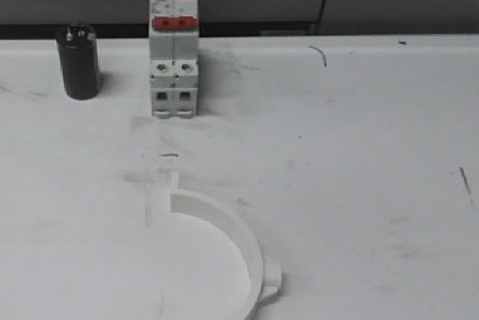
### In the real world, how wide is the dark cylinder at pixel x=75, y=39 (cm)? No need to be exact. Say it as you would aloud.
three centimetres

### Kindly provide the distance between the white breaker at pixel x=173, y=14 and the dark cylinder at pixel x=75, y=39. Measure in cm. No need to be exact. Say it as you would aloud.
seven centimetres

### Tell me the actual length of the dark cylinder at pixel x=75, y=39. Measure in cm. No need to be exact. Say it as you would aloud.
six centimetres

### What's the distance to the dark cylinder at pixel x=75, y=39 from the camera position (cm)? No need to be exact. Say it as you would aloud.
forty-six centimetres

